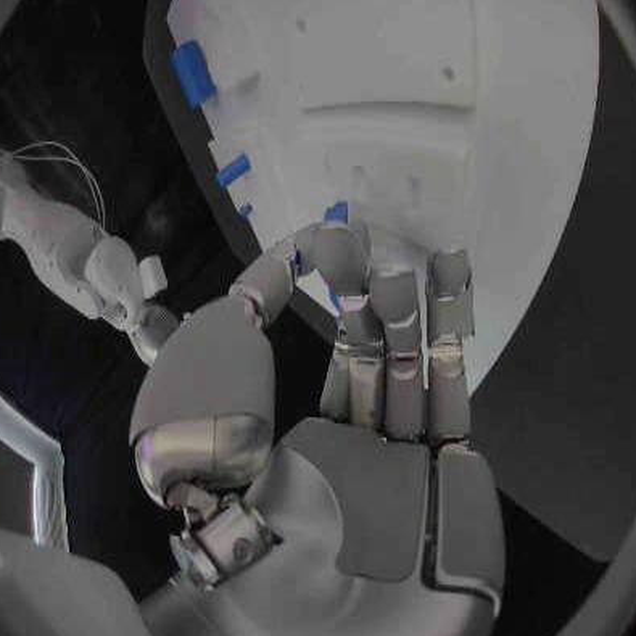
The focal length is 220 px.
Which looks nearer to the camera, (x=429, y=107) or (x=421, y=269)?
(x=429, y=107)

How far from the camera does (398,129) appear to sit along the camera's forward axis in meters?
0.09

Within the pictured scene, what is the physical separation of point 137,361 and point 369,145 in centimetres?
138.4

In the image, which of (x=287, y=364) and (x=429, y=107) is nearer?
(x=429, y=107)

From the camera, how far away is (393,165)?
101 millimetres

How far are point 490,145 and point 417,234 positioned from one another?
0.06 meters

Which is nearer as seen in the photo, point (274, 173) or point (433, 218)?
point (433, 218)

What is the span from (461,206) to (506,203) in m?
0.02

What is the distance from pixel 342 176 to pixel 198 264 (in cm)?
129.4

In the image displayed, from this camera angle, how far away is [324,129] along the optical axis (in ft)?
0.41

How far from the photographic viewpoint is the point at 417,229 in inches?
4.57

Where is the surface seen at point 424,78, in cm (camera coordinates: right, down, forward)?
(4.5, -7.9, 6.3)

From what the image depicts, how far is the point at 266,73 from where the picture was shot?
122 mm

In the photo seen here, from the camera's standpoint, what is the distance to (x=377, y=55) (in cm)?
6.8

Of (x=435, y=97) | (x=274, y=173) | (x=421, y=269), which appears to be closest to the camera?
(x=435, y=97)

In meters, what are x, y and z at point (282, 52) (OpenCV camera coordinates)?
(-0.023, -0.140, 0.101)

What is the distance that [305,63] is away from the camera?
0.09 metres

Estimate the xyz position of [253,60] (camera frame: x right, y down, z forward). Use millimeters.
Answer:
(-49, -155, 116)

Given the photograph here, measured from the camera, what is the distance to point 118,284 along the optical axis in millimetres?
227

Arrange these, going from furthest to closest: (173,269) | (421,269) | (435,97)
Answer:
(173,269), (421,269), (435,97)

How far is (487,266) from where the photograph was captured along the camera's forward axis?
0.10 m

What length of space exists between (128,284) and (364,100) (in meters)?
0.34

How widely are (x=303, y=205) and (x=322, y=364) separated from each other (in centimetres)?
33.0
